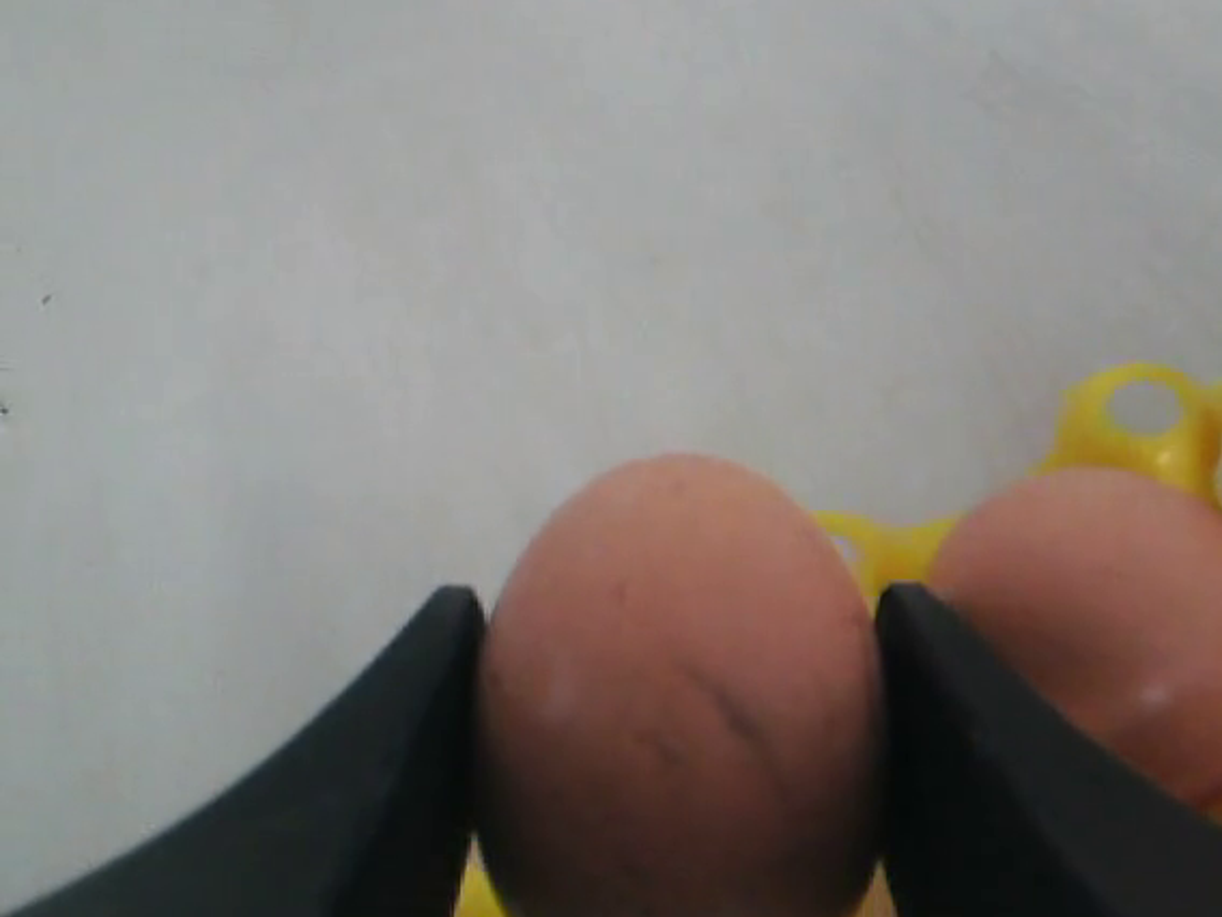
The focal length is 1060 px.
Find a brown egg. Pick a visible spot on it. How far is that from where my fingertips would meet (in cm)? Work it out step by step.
Where the fingertips would meet: at (680, 662), depth ≈ 12.0 cm
Brown egg: at (680, 715), depth ≈ 8.5 cm
Ahead = object depth - fingertip depth = 8.5 - 12.0 = -3.5 cm
Right of the fingertips ≈ 0.0 cm
Down from the fingertips ≈ -0.5 cm
Distance = sqrt(ahead^2 + right^2 + down^2) = sqrt((-3.5)^2 + 0.0^2 + (-0.5)^2) = 3.5 cm
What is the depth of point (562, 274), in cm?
24.9
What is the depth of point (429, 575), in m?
0.213
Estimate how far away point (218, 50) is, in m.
0.339
